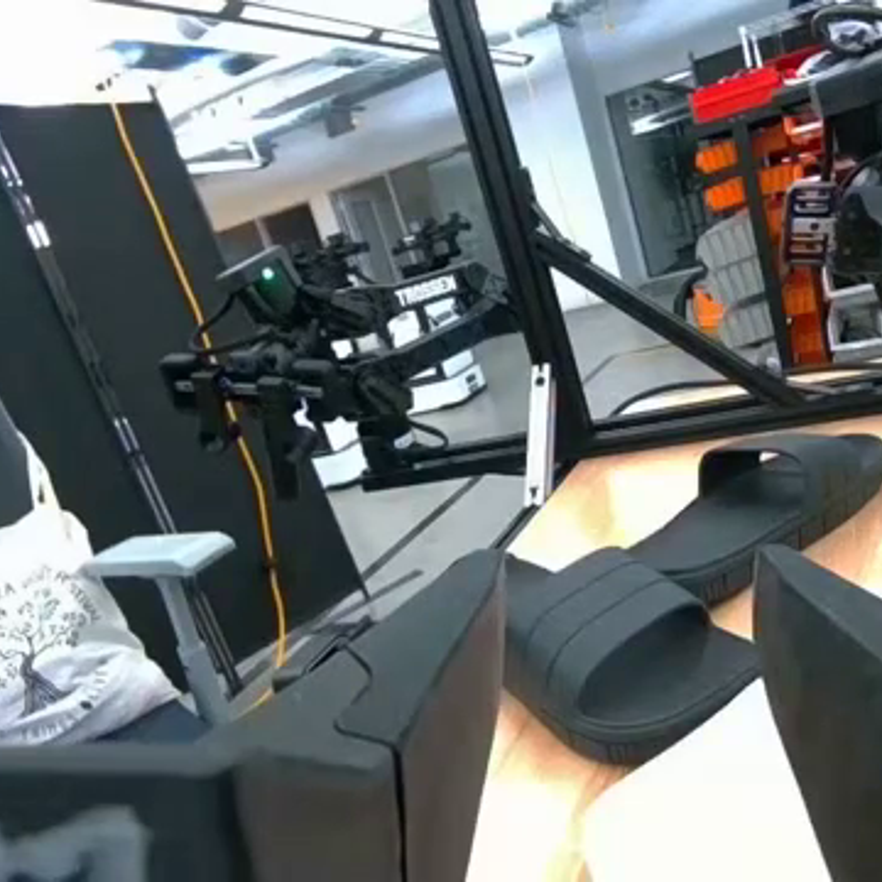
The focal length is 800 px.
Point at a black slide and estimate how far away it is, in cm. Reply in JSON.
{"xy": [625, 670], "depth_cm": 40.5}
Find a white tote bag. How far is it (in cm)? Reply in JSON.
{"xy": [42, 674], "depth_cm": 118.4}
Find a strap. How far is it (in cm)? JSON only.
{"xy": [608, 599], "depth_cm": 43.1}
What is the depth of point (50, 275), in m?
2.182
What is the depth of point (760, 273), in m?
2.712
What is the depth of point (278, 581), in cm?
275.3
